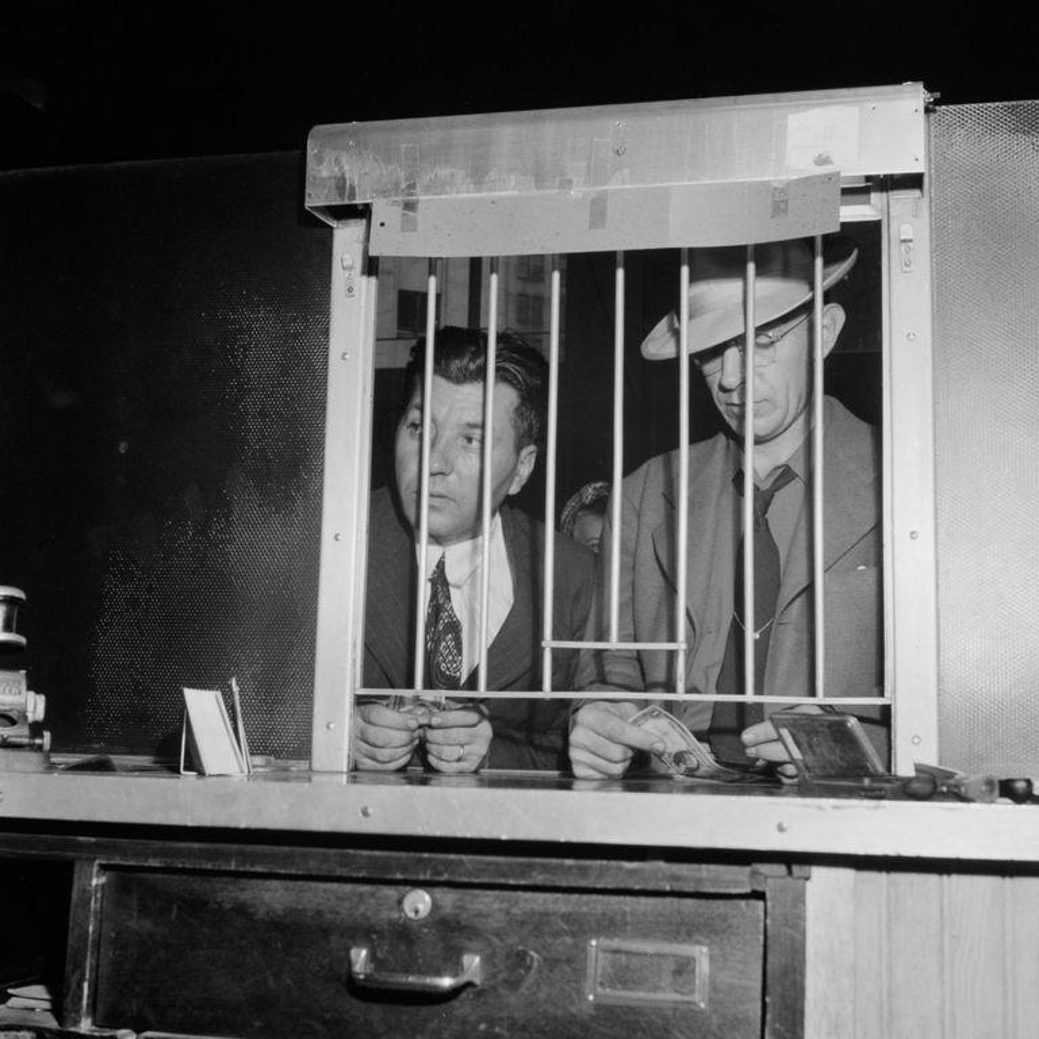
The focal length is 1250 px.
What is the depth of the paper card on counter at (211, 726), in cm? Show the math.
Edge pixels: (203, 689), (222, 776)
True size ≈ 10.1 cm
Apparent size = √((222 - 203)² + (776 - 689)²) = 89 px
Distance = focal length × true size / apparent size = 1250 × 10.1 / 89 = 141.9 cm
